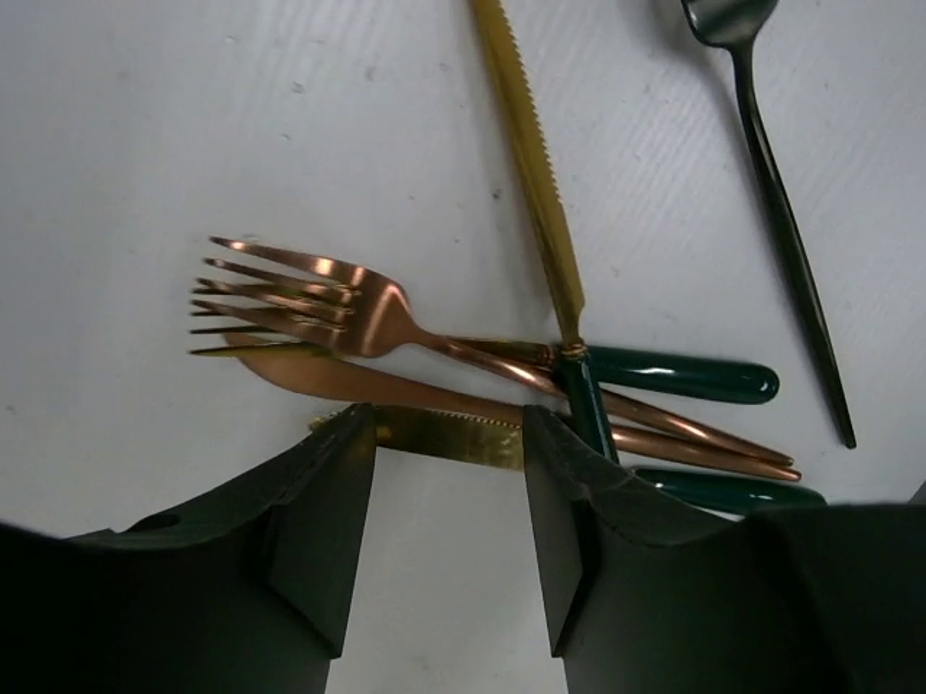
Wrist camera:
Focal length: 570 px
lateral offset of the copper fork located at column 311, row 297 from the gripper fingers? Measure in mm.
Left by 41 mm
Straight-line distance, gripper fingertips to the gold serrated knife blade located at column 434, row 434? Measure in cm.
About 4.5 cm
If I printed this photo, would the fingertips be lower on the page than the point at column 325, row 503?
No
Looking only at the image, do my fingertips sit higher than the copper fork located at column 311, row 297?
No
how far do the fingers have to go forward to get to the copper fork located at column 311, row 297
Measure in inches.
About 1.6 in
